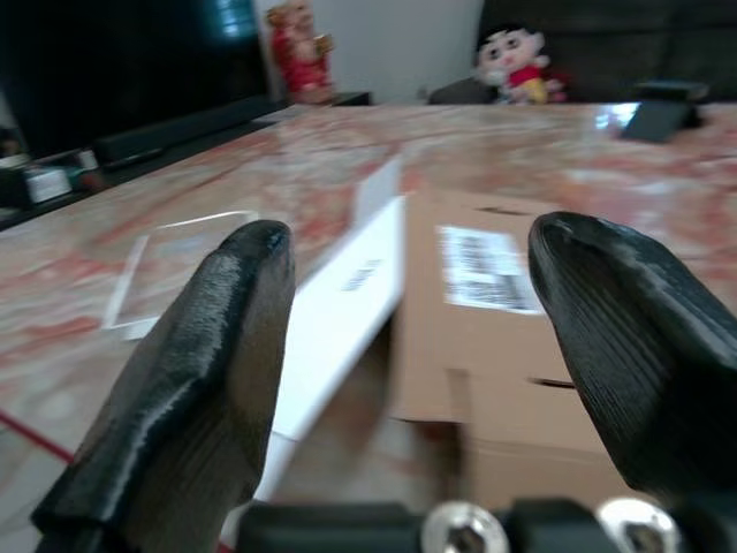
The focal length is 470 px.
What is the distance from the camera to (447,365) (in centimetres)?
20.2

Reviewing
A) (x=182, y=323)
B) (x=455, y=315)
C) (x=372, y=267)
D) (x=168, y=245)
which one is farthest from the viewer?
(x=168, y=245)

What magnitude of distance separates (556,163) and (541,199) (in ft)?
0.400

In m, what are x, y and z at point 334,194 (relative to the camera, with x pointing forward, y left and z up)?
(0.540, 0.033, 0.090)

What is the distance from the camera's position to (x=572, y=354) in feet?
0.271

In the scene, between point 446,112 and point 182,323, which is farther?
point 446,112

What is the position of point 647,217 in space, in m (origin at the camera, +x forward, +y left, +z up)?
(0.406, -0.247, 0.048)

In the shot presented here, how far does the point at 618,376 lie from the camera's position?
0.068m

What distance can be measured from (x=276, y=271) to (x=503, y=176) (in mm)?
495

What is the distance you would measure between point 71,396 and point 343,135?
2.062 feet

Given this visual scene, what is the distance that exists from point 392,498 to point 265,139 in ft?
2.486

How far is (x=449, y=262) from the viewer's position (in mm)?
286

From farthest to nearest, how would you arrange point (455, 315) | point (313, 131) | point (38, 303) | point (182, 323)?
point (313, 131) > point (38, 303) > point (455, 315) > point (182, 323)

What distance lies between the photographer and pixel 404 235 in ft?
1.061

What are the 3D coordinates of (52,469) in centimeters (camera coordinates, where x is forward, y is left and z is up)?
(23.7, 15.5, -9.8)

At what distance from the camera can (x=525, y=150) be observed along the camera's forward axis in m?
0.615

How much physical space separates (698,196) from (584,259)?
456 millimetres

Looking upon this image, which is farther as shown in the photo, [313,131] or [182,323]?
[313,131]

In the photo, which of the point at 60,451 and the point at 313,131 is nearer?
the point at 60,451

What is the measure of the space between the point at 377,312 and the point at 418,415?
83 millimetres

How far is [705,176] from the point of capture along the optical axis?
1.546ft

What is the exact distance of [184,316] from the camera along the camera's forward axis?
6.2 cm

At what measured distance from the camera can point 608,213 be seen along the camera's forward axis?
0.418 m
